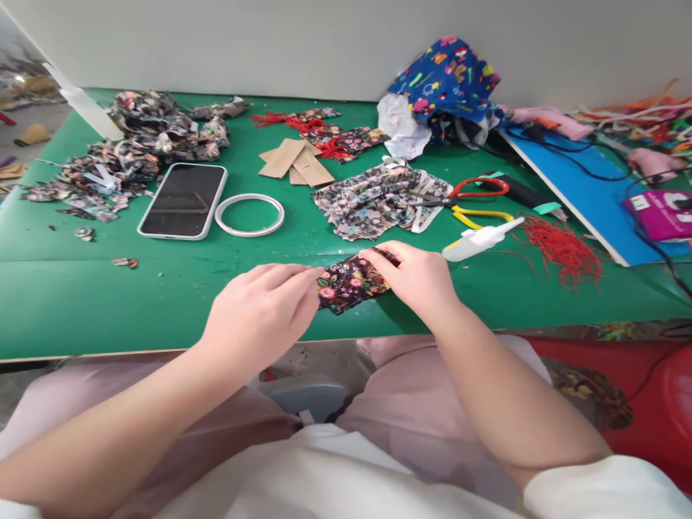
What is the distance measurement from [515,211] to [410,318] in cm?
29.9

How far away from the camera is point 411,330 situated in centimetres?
25.5

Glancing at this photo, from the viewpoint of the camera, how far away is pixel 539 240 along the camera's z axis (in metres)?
0.356

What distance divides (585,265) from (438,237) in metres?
0.208

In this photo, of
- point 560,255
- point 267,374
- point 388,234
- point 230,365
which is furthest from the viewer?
point 267,374

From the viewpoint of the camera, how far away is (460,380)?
0.230 m

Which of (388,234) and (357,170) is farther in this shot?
(357,170)

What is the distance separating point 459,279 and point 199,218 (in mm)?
342

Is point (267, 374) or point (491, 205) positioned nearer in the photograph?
point (491, 205)

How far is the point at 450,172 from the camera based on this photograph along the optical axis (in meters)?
0.403

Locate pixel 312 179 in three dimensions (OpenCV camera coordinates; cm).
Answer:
(-5.0, -15.6, 33.2)

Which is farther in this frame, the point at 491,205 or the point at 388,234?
the point at 491,205

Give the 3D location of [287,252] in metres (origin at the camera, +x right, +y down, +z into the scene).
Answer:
(-0.073, -0.011, 0.274)

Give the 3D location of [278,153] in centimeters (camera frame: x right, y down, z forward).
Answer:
(-10.5, -21.9, 34.3)

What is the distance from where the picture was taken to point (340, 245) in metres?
0.291

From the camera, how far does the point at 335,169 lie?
0.358 m

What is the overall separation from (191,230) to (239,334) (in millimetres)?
193

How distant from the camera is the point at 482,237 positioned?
257 mm

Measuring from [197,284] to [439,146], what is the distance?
1.640 feet

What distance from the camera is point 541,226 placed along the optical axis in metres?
0.372

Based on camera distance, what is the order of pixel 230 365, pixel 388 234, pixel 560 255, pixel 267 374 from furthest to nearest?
pixel 267 374 > pixel 560 255 > pixel 388 234 > pixel 230 365

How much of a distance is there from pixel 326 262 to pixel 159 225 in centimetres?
20.7

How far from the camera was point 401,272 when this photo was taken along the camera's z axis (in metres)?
0.232
